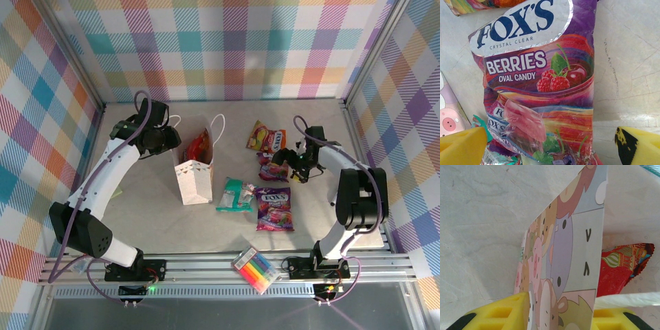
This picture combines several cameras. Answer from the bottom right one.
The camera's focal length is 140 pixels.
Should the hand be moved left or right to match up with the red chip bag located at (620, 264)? right
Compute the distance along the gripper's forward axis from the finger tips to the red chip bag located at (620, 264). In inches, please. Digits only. 2.3
